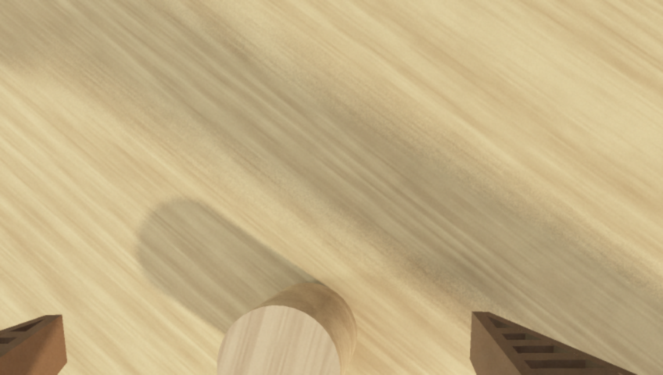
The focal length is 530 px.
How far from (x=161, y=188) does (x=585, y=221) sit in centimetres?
20.1

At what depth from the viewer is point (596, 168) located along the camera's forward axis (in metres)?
0.23

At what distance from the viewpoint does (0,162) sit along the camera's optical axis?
11.10 inches

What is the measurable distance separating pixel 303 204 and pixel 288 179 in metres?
0.01

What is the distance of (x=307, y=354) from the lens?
196mm

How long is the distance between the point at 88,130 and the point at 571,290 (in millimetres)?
247

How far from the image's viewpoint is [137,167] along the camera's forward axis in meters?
0.27

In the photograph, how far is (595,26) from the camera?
23.7 cm

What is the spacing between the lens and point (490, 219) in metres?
0.24

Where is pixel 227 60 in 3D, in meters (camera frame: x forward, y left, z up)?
(0.264, 0.051, 0.063)

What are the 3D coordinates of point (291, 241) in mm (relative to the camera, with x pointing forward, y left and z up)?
(256, 19, -26)

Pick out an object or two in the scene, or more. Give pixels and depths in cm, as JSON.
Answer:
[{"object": "cylinder", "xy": [292, 335], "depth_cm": 19.7}]

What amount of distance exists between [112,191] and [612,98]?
0.795 ft

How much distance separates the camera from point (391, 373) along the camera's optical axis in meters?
0.25

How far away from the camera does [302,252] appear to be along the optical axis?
0.26 meters

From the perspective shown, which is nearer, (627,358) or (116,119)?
(627,358)
